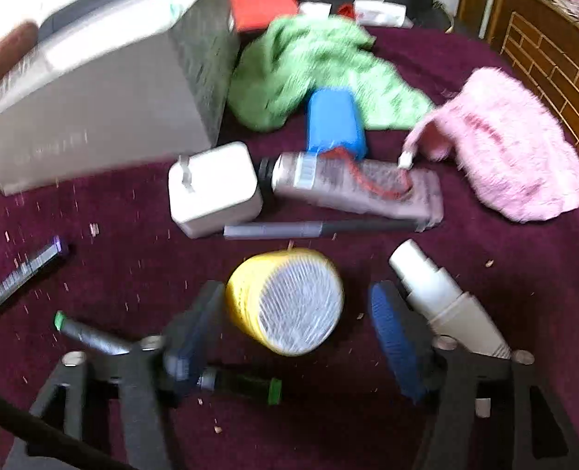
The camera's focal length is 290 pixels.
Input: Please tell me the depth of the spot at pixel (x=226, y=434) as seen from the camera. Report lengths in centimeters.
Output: The camera is 11.5 cm from the spot at pixel (x=226, y=434).
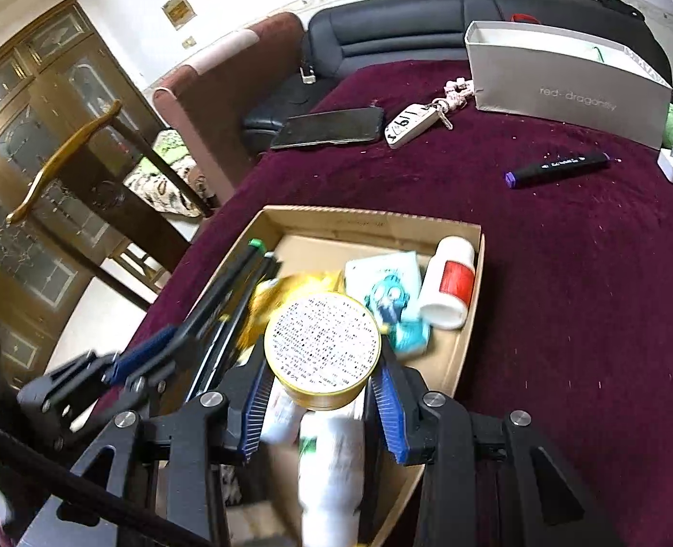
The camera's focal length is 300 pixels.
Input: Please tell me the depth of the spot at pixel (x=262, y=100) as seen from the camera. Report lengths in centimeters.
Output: The camera is 123.4 cm from the spot at pixel (x=262, y=100).
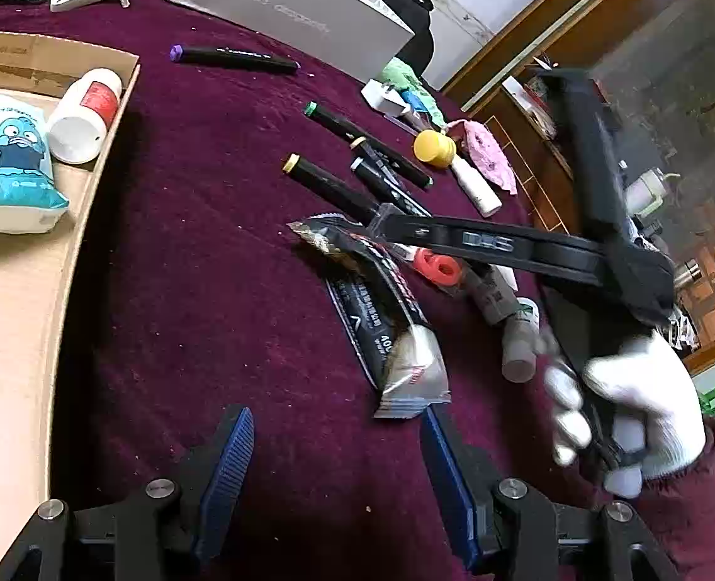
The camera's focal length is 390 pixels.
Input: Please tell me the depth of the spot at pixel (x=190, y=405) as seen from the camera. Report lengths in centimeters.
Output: The camera is 13.8 cm from the spot at pixel (x=190, y=405).
